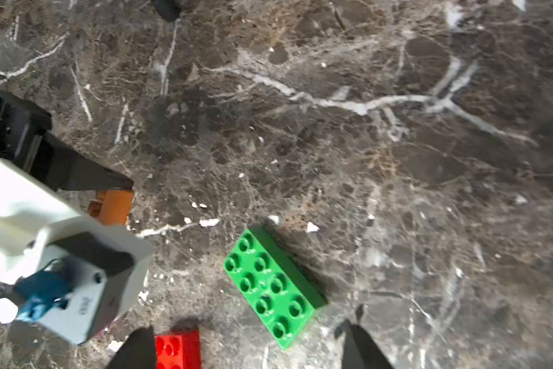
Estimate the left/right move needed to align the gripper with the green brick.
Right 1.8 cm.
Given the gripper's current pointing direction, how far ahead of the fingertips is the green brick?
10.3 cm.
